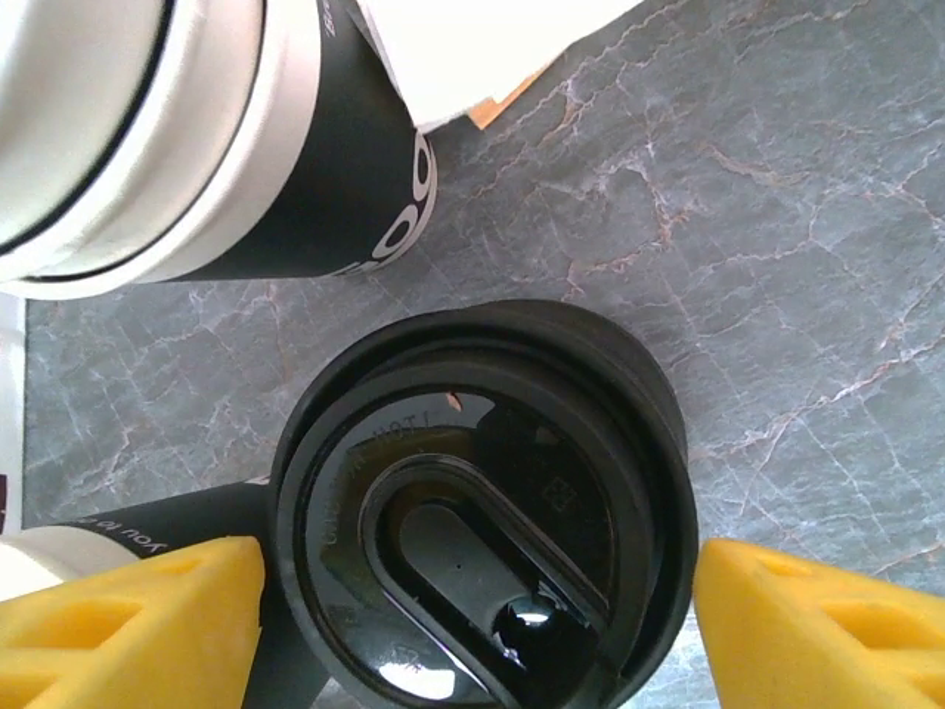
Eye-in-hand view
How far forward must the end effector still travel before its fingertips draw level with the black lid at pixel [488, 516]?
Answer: roughly 1.0 centimeters
